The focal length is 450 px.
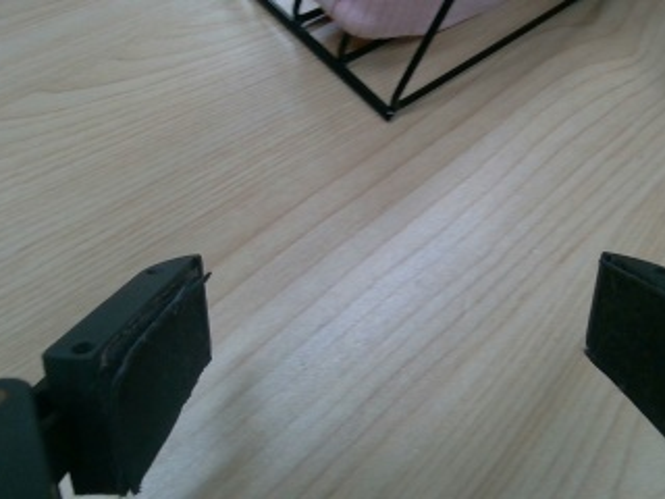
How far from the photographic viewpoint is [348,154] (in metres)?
0.171

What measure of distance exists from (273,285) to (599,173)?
0.134 meters

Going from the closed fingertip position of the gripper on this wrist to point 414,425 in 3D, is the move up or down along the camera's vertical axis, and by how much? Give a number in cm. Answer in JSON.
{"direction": "down", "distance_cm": 4.4}

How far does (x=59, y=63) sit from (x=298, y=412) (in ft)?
0.545

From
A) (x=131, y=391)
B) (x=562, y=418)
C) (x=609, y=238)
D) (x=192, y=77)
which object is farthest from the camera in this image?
(x=192, y=77)

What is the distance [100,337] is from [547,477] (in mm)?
123

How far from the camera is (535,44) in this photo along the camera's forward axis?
0.671ft

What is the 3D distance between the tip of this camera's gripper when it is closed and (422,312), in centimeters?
3.8

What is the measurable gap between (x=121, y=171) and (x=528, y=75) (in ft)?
0.564

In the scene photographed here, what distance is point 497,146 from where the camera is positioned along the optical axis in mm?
177

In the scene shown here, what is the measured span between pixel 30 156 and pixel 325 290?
116 millimetres

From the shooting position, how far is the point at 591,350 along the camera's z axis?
0.311ft

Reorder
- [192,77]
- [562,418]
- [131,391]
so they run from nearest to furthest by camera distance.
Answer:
[131,391] → [562,418] → [192,77]

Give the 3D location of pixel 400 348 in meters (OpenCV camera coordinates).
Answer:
(0.021, 0.031, 0.140)

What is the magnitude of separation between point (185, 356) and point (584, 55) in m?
0.216

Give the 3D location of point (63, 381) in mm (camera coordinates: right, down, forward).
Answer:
(-36, 18, 62)

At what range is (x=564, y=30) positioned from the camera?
21.0cm

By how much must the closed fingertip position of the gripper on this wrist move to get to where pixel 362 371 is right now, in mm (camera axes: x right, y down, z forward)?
(-5, 29, 23)

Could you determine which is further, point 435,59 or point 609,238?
point 435,59

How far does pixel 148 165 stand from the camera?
16.5 cm

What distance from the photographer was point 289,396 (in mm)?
132

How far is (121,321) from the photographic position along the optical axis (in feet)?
0.229

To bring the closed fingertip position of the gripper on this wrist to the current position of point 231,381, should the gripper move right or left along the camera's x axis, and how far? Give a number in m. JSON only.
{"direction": "left", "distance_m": 0.043}

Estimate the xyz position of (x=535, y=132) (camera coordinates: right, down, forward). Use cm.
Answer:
(8.3, -4.8, 18.1)

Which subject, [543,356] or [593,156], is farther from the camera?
[593,156]

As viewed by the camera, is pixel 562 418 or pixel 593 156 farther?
pixel 593 156

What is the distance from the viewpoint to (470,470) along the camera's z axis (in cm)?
12.5
